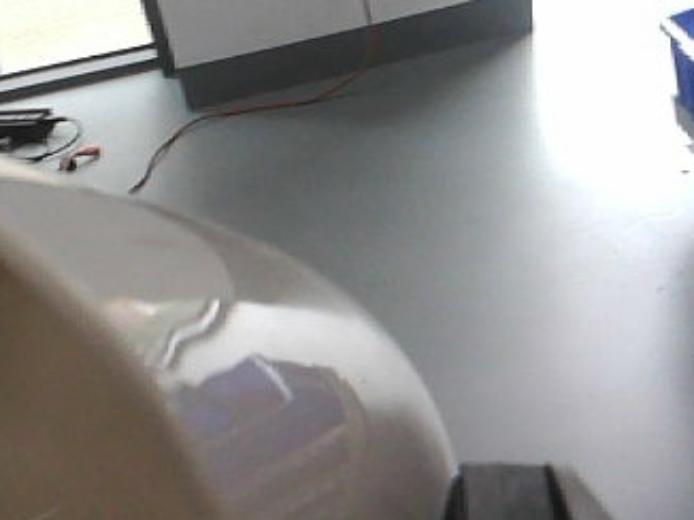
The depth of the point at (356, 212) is 2.19 meters.
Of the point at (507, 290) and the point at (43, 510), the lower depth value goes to the point at (43, 510).
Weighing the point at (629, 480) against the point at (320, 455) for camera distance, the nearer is the point at (320, 455).
